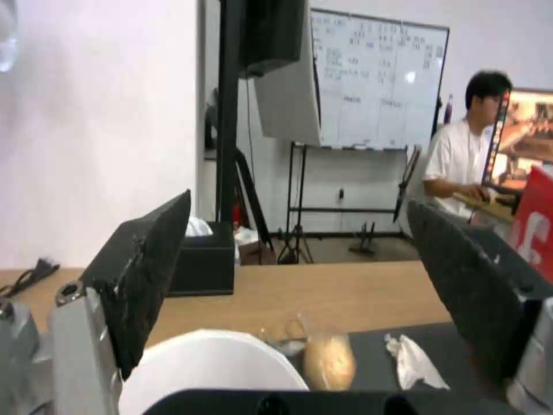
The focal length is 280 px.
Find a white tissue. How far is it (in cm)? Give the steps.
Position in the image: (415, 366)
Endpoints: (397, 376), (427, 355)
Size in pixels = √((427 - 397)² + (376 - 355)²) = 37 px
Real size ≈ 6.3 cm
Distance = focal length · real size / size in pixels = 280 · 6.3 / 37 = 47.7 cm
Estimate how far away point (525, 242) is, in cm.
41.8
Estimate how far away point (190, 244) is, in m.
0.598
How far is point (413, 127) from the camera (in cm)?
316.4
